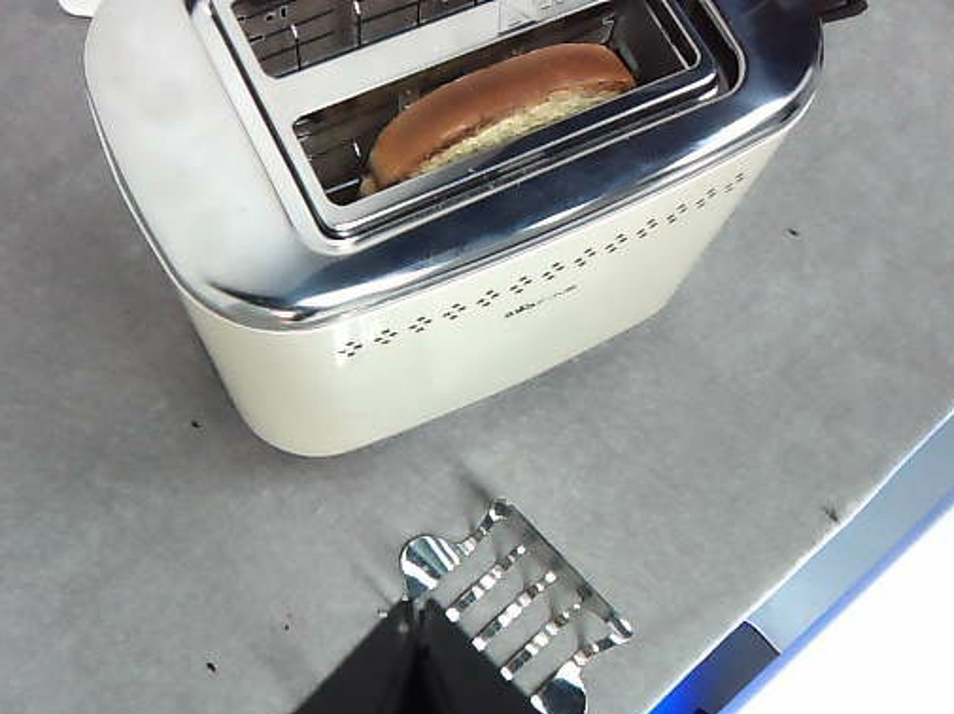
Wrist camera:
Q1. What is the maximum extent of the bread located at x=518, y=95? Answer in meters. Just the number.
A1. 0.096

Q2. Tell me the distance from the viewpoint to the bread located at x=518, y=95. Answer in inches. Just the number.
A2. 11.6

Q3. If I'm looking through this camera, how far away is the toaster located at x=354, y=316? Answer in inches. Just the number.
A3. 11.1

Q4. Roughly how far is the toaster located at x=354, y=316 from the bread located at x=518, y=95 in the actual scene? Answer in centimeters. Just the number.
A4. 9.6

